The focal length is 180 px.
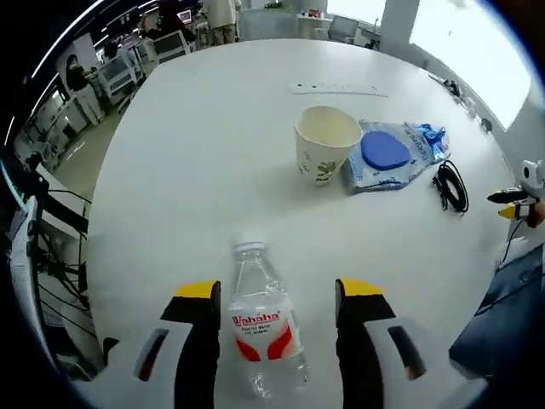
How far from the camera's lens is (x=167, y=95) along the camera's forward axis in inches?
13.62

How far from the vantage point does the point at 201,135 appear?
0.27 meters

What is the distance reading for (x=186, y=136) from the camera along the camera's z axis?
0.872 feet

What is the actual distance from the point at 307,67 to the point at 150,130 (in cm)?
44.1

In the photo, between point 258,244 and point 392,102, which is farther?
point 392,102

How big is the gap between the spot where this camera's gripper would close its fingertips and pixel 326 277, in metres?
0.08

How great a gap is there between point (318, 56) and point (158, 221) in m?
0.68

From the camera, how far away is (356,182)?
0.21 metres

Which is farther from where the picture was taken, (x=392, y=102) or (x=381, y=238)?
(x=392, y=102)

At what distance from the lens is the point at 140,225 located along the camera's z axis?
0.20 meters

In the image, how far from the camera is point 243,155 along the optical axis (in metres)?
0.25

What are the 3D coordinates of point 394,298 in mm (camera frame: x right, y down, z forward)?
(142, 117, 162)

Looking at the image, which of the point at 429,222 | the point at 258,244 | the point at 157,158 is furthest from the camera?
the point at 157,158

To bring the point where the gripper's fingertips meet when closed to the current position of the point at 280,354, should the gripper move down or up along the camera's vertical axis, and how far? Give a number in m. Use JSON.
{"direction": "down", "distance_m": 0.061}

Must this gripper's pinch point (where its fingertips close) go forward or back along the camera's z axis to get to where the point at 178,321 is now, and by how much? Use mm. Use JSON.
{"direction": "back", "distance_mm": 65}

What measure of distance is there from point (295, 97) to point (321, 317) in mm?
371

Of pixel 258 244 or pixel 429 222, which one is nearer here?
pixel 258 244

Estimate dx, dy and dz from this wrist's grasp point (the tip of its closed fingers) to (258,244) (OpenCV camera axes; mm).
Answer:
(-15, -13, 29)

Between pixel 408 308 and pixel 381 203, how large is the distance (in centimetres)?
15.0

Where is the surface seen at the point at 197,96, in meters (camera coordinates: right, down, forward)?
(-0.185, -0.240, 0.327)

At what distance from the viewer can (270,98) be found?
12.46 inches

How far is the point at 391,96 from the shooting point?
37.1 centimetres

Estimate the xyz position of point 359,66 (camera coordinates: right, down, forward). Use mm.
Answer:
(293, -488, 461)

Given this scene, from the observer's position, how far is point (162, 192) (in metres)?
0.22

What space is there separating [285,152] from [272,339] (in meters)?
0.23

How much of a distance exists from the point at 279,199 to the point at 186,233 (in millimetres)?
122

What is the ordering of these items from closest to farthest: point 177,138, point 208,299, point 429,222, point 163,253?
point 208,299, point 163,253, point 429,222, point 177,138
